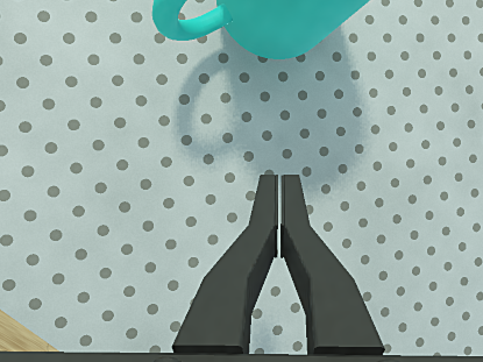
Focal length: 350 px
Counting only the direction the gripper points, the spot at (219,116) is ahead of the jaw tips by 10.1 centimetres.
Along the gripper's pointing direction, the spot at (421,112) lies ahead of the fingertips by 12.6 centimetres.
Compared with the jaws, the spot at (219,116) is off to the left.
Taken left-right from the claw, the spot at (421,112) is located 9.5 centimetres right.
